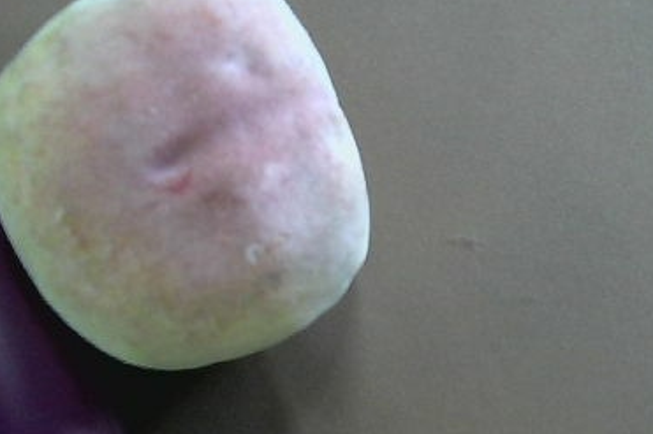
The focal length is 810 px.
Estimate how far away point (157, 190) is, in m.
0.137
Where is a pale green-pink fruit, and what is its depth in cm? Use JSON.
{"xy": [176, 180], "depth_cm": 13.7}
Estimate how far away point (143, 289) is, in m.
0.141
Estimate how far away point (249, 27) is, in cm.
14.2
